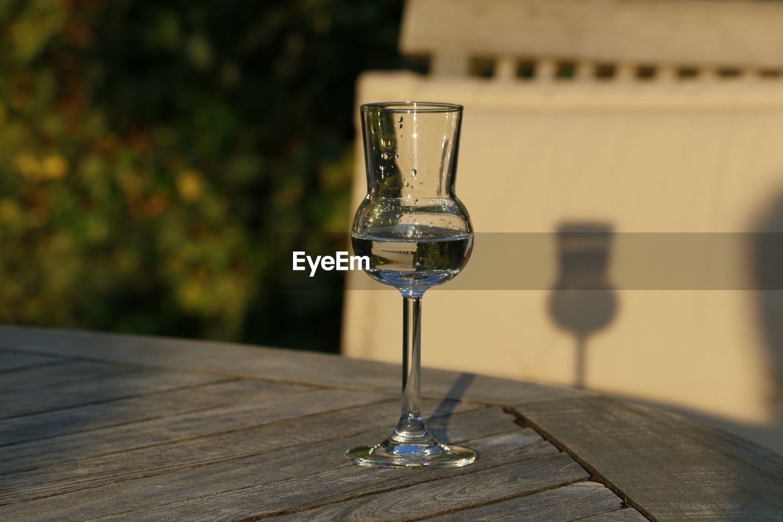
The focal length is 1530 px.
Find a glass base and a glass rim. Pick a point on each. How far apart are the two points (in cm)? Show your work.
Glass base: pixel (411, 454), depth ~ 73.8 cm
Glass rim: pixel (411, 106), depth ~ 72.1 cm
Gap in the image plane ~ 16.6 cm
Depth gap = 73.8 - 72.1 = 1.7 cm
Distance = sqrt(gap in the image plane**2 + depth gap**2) = sqrt(16.6**2 + 1.7**2) = 16.7 cm
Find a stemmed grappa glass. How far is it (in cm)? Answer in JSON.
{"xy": [411, 249], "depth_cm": 71.4}
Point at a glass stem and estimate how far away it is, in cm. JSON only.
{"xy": [410, 373], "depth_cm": 74.4}
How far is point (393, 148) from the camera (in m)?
0.725
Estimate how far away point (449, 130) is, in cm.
72.6
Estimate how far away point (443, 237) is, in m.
0.718
